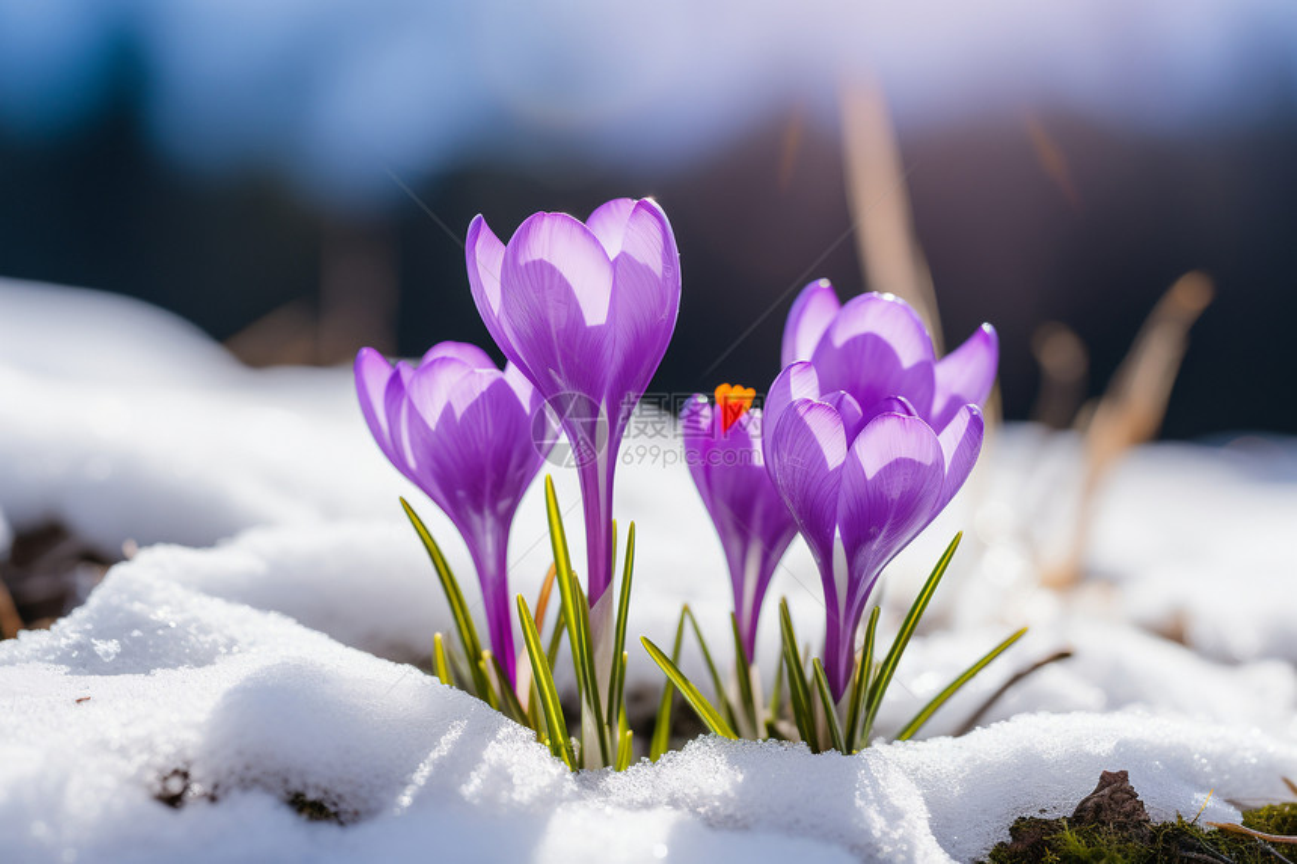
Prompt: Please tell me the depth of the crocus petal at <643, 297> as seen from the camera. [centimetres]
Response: 20.9 centimetres

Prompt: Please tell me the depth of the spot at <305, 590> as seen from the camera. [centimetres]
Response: 29.4 centimetres

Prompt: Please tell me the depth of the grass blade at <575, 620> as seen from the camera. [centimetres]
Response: 22.6 centimetres

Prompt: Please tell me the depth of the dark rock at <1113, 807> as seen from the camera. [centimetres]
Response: 21.3 centimetres

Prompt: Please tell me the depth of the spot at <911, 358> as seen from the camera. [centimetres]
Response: 23.7 centimetres

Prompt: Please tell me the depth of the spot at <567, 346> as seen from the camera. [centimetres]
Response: 21.2 centimetres

